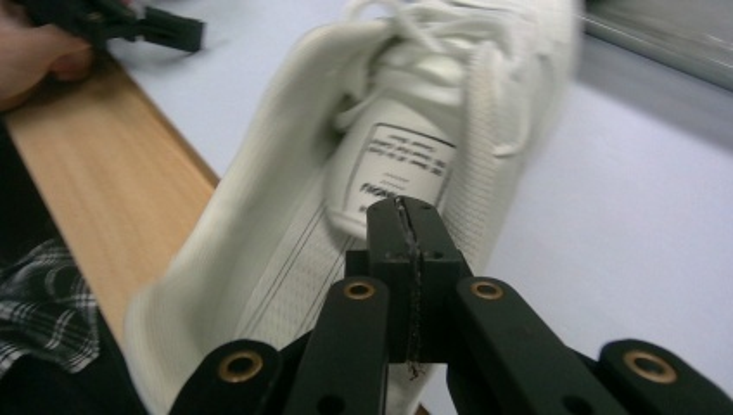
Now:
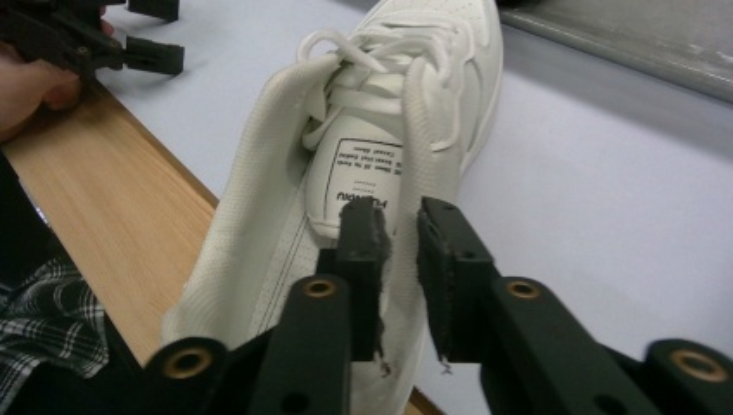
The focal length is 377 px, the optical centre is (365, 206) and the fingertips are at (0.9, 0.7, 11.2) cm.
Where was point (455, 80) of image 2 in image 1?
[527, 74]
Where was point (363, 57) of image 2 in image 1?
[419, 32]
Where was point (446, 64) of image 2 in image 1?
[520, 53]
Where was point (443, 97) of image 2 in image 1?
[513, 91]
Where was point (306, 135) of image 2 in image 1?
[339, 114]
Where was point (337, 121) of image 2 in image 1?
[377, 103]
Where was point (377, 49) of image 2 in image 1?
[436, 26]
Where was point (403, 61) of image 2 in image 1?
[463, 45]
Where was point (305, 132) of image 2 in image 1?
[337, 110]
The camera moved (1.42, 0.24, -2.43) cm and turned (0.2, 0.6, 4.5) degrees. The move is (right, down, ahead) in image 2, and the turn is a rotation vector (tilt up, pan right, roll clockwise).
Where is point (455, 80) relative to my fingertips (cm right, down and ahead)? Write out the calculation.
Match in image 1: (527, 74)
Lens distortion: small
With the camera's turn undone = (527, 74) rotated by (-0.2, -0.6, -4.5) degrees = (511, 64)
Disparity in x = 511 - 455 = 56 px
Pixels from centre = 511 - 365 = 146 px
Depth = (focal length * move right - pixels from centre * move ahead) / disparity = (377 * 1.42 - 146 * (-2.43)) / 56 = (535.34 - (-354.78)) / 56 = 890.12 / 56 = 15.9 cm
Right of the camera = (x - centre x) * depth / focal length = (455 - 365) * 15.9 / 377 = 3.8 cm
Down from the camera = (y - centre y) * depth / focal length = (80 - 206) * 15.9 / 377 = -5.3 cm
Offset = (right, down, depth) - fingertips = (3.8, -5.3, 15.9) - (0.9, 0.7, 11.2) = (2.9, -6.0, 4.7) cm
Would the fingertips close on that exact spot? no
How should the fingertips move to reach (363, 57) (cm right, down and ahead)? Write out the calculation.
Match in image 1: (419, 32)
Lens distortion: small
With the camera's turn undone = (419, 32) rotated by (-0.2, -0.6, -4.5) degrees = (401, 30)
Disparity in x = 401 - 363 = 38 px
Pixels from centre = 401 - 365 = 36 px
Depth = (focal length * move right - pixels from centre * move ahead) / disparity = (377 * 1.42 - 36 * (-2.43)) / 38 = (535.34 - (-87.48)) / 38 = 622.82 / 38 = 16.4 cm
Right of the camera = (x - centre x) * depth / focal length = (363 - 365) * 16.4 / 377 = -0.1 cm
Down from the camera = (y - centre y) * depth / focal length = (57 - 206) * 16.4 / 377 = -6.5 cm
Offset = (right, down, depth) - fingertips = (-0.1, -6.5, 16.4) - (0.9, 0.7, 11.2) = (-1.0, -7.2, 5.2) cm
Would the fingertips close on that exact spot? no
